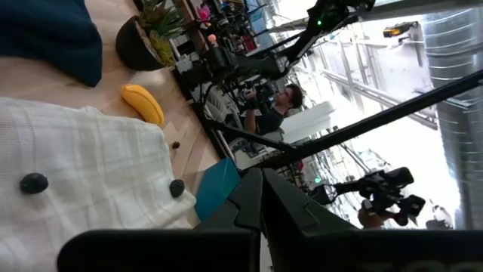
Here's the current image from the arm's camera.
Q: how much to nudge the hand left or right for the small potted plant @ (145, 34)
Answer in inches.
A: 7.5 to the left
Q: Project the fingertip-to-small potted plant @ (145, 34) vector onto the approach axis: how long is it in inches? Just the number.
A: 15.3
Q: Along the hand's up/down axis, how far is the small potted plant @ (145, 34) from the gripper's pointing line in inches?
A: 3.3 up
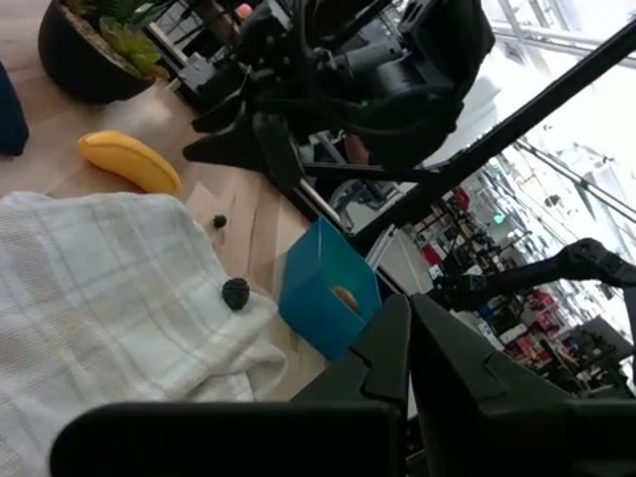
Q: how much to nudge the hand left or right for the banana @ (113, 150)
Answer in inches.
A: 9.5 to the left
Q: Project the fingertip-to-small potted plant @ (98, 53) vector onto the approach axis: how long is it in inches? Just the number.
A: 13.0
Q: Along the hand's up/down axis, how far is the small potted plant @ (98, 53) from the gripper's pointing line in inches?
A: 3.4 up
